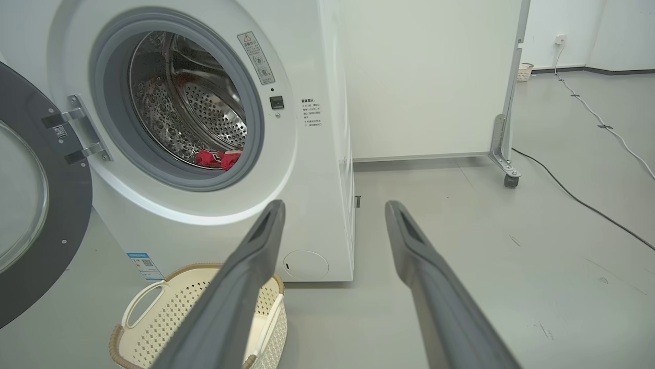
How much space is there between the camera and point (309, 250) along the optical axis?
0.573m

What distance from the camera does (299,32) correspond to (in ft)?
1.216

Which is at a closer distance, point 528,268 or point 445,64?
point 528,268

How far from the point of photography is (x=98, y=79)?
0.446 meters

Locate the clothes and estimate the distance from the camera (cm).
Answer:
[217, 162], 58.0 cm

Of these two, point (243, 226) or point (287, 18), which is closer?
point (287, 18)

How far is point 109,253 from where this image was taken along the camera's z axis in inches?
33.79

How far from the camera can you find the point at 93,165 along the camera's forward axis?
0.510 metres

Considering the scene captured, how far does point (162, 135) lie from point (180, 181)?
0.167m

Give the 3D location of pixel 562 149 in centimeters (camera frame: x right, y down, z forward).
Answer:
(105.5, -15.6, 115.3)

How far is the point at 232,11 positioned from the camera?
37.7 cm

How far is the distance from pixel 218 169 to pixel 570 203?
1.081m

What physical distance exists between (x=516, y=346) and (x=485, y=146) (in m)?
0.775

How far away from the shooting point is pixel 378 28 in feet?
2.816

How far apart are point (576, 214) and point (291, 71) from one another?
95.4 centimetres

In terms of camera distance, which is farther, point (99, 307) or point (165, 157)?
point (99, 307)

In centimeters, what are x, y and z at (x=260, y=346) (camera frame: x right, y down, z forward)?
(-10.4, 24.7, 37.3)

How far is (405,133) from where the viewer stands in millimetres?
1037
